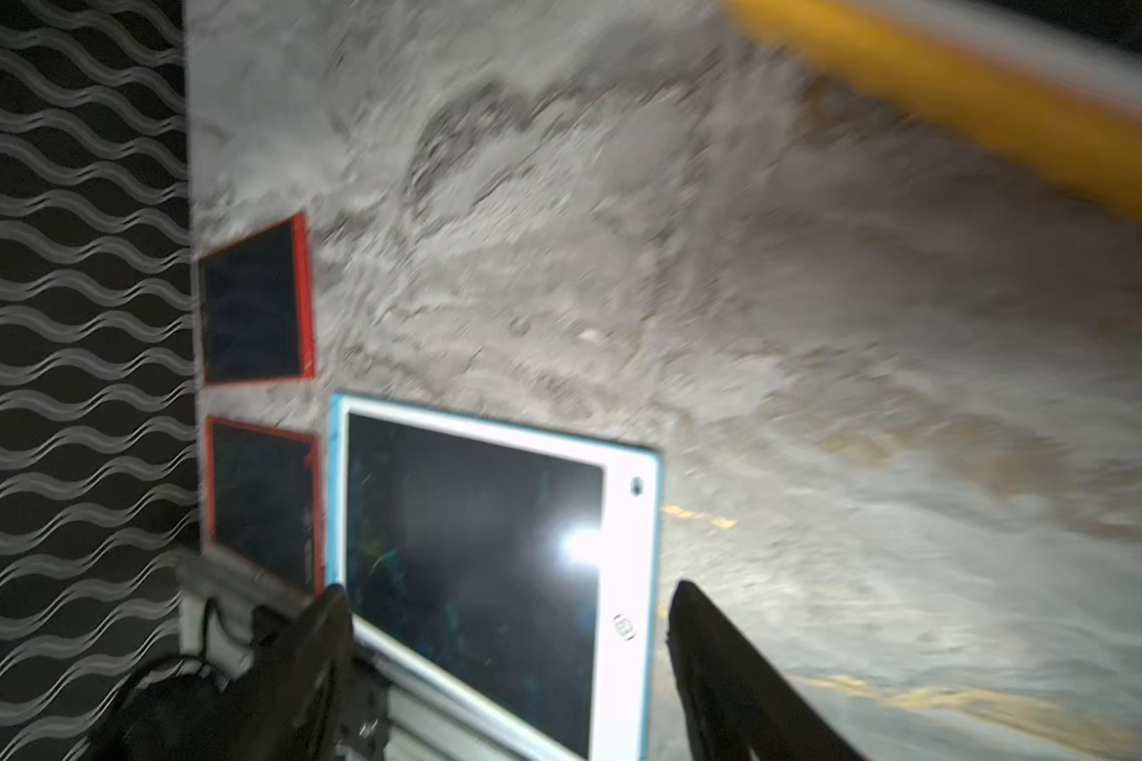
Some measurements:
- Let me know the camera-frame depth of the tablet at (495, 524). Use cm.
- 29.5 centimeters
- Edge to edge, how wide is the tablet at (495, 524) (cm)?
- 18.9 centimeters
